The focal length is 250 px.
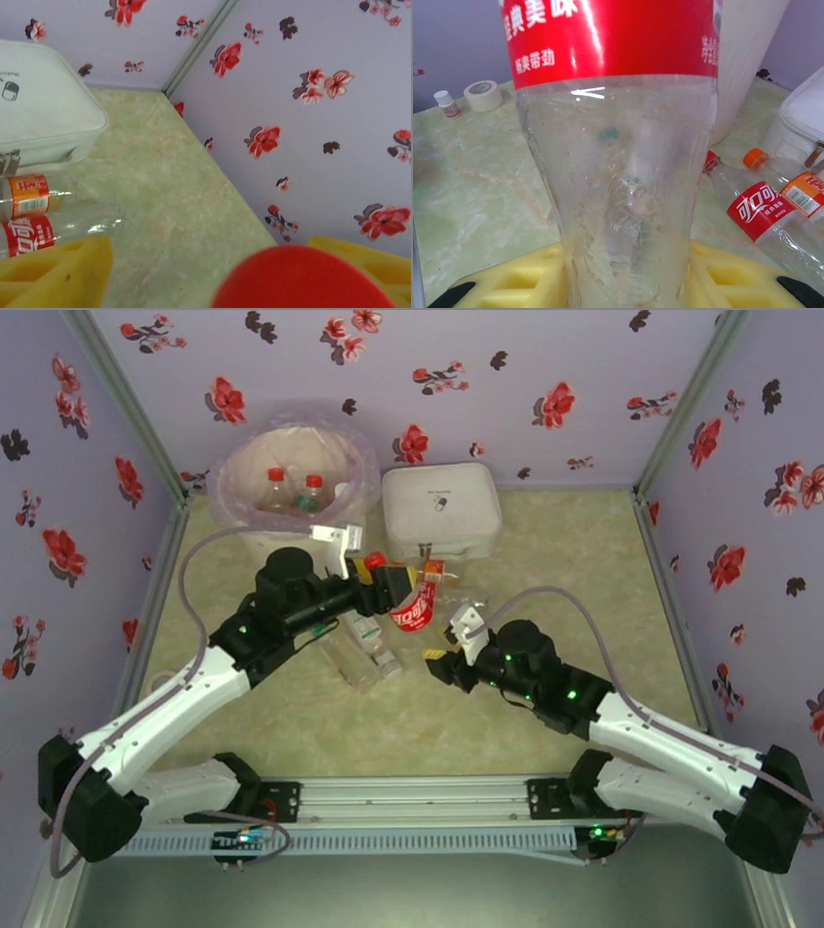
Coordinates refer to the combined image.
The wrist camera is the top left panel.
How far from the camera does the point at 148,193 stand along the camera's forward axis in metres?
0.524

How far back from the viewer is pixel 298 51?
659mm

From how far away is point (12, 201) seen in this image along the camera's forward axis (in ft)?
1.017

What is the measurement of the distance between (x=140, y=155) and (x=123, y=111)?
14.6 cm

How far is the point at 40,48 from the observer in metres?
0.465

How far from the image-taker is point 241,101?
0.766m

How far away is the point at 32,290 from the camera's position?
0.190 ft

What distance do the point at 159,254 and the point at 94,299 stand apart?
38.9cm

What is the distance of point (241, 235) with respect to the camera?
24.36 inches

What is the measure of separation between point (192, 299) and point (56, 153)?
1.075 feet

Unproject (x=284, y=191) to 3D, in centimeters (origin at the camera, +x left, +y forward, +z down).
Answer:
(-23.0, 73.0, 10.9)

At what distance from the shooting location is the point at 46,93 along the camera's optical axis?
1.331 feet

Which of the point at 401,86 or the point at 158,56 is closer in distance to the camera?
the point at 401,86

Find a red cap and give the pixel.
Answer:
(302, 279)

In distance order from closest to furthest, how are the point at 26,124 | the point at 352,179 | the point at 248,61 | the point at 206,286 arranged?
the point at 26,124
the point at 206,286
the point at 352,179
the point at 248,61

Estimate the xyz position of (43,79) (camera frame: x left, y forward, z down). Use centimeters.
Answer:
(27.3, 42.1, -12.6)

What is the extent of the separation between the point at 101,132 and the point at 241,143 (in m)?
0.457

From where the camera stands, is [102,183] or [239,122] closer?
[102,183]
